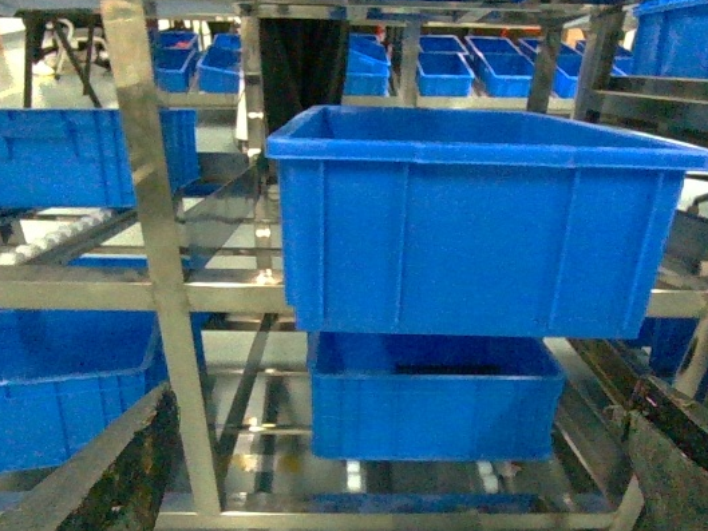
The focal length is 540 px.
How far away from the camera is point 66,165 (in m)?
0.907

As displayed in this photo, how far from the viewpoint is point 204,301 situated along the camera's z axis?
63.7cm

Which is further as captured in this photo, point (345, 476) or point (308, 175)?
point (345, 476)

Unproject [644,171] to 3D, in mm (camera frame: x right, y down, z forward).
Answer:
(231, -75, 429)

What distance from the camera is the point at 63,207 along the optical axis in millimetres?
933

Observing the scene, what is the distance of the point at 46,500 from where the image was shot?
69 millimetres

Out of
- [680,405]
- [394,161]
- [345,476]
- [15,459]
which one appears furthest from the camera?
[345,476]

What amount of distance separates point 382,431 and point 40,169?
727 millimetres

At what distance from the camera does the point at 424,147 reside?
0.411m

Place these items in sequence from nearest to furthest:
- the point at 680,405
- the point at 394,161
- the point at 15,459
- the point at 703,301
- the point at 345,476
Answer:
1. the point at 680,405
2. the point at 394,161
3. the point at 703,301
4. the point at 15,459
5. the point at 345,476

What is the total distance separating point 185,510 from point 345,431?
0.285 metres

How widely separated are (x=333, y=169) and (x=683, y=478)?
14.40 inches

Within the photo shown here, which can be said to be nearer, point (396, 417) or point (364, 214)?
point (364, 214)

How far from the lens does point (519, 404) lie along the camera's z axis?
2.951 feet

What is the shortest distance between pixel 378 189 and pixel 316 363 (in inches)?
21.91

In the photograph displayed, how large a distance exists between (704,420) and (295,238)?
39.4 centimetres

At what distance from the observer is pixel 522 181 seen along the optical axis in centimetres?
43.1

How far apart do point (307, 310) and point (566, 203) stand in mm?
237

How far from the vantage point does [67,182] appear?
91.6 cm

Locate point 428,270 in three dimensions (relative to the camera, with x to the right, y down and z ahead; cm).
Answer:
(6.4, 0.5, 46.5)

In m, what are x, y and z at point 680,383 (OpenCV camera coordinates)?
(0.456, 0.165, 0.743)

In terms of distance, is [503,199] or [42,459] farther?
[42,459]

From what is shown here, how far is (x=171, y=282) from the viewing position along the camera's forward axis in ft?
2.036
